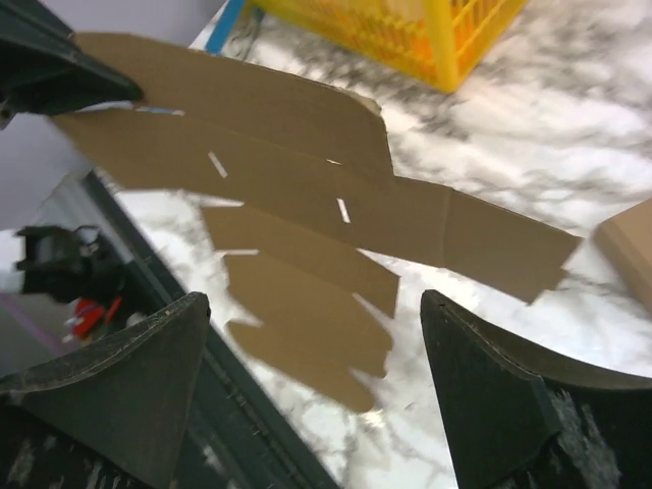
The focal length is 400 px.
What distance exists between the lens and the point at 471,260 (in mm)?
249

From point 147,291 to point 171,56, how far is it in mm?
460

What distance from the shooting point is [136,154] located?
0.293 m

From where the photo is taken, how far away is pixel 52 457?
0.066 meters

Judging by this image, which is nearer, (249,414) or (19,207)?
(249,414)

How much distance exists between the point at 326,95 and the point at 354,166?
4.6 centimetres

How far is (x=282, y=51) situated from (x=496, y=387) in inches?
25.73

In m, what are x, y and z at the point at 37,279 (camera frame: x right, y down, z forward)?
(-0.356, 0.040, 0.483)

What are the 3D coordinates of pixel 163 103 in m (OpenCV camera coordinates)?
(-0.098, -0.085, 0.236)

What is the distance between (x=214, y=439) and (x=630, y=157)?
21.57 inches

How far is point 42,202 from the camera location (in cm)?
75.9

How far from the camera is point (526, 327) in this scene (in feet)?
1.262

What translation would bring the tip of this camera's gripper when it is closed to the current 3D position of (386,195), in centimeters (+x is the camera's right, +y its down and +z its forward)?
(3.9, -4.9, 8.1)

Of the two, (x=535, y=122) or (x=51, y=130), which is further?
(x=51, y=130)

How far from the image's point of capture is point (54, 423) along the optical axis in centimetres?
6.6

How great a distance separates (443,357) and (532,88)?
1.458ft

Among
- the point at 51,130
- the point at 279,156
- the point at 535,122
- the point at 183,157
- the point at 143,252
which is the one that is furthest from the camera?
the point at 51,130

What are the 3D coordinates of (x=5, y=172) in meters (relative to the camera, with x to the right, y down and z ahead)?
(-0.561, -0.128, 0.686)

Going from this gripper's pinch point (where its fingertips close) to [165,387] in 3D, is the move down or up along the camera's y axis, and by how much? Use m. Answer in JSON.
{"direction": "down", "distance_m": 0.019}

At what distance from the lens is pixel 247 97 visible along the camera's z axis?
0.207 m

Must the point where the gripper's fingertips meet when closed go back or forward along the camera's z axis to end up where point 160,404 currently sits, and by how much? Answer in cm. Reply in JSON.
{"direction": "back", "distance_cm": 4.3}

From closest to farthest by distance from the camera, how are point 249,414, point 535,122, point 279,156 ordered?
point 279,156
point 535,122
point 249,414

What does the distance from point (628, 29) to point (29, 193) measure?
94.3 cm

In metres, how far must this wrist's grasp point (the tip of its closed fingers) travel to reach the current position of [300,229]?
0.166

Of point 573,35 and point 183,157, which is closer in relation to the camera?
point 183,157

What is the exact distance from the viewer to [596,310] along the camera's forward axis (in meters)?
0.367

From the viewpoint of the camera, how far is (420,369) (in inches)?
16.18
